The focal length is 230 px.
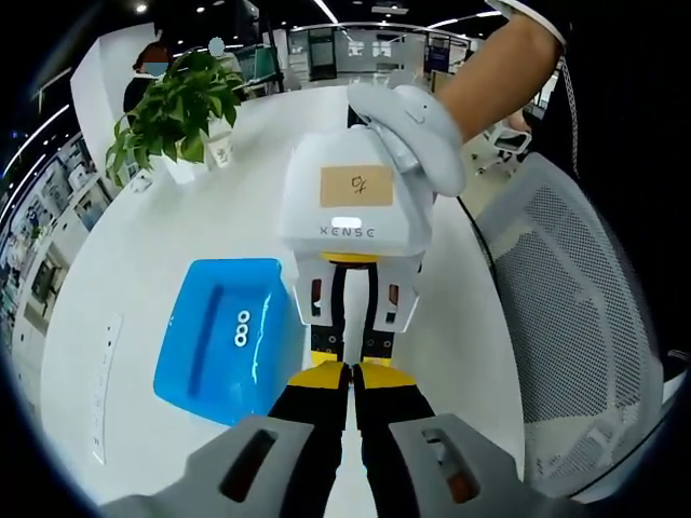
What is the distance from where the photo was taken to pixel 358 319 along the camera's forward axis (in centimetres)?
23.9

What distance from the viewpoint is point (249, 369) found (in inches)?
7.92

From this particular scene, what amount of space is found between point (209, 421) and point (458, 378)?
264 millimetres

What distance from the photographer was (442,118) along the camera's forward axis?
0.066m

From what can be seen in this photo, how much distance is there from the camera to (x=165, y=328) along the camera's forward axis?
22.6 cm

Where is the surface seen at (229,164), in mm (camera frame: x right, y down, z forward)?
(-316, -251, 499)

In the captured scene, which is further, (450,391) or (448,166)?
(450,391)

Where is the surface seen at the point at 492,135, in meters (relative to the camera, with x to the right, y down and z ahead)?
(1.253, -1.103, 1.499)

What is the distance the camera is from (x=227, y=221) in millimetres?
352

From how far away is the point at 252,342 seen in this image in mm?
220

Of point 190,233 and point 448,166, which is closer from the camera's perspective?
point 448,166

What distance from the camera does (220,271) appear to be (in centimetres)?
23.9

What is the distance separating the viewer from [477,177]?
1796 mm

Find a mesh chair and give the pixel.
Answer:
(561,302)

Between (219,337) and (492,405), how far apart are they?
30.9 cm

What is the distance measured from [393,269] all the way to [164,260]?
38.7 cm

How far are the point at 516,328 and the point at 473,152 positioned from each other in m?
2.599

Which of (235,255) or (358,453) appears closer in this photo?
(358,453)
